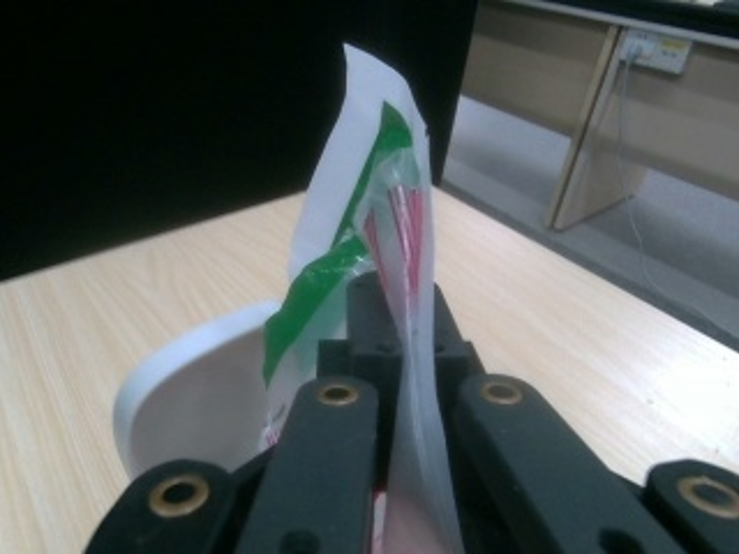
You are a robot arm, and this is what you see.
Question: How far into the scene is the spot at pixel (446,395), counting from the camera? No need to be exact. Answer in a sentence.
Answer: Relative to the camera, the spot at pixel (446,395) sits at a depth of 0.08 m.

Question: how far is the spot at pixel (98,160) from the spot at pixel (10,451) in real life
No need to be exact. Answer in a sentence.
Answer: The segment joining the spot at pixel (10,451) and the spot at pixel (98,160) has a length of 0.49 m.

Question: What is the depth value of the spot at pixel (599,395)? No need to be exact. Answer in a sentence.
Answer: Seen from the camera, the spot at pixel (599,395) lies at a depth of 0.38 m.

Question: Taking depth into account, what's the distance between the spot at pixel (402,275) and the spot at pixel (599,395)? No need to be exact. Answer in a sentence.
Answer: distance from the spot at pixel (402,275) to the spot at pixel (599,395) is roughly 0.34 m

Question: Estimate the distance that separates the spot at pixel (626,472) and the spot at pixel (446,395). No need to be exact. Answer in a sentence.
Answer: The spot at pixel (626,472) and the spot at pixel (446,395) sit about 0.31 m from each other.

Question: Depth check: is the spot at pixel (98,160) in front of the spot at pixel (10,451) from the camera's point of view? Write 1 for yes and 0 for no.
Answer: 0

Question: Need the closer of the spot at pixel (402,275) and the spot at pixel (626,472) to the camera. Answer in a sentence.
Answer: Weighing the spot at pixel (402,275) against the spot at pixel (626,472) for camera distance, the nearer is the spot at pixel (402,275).

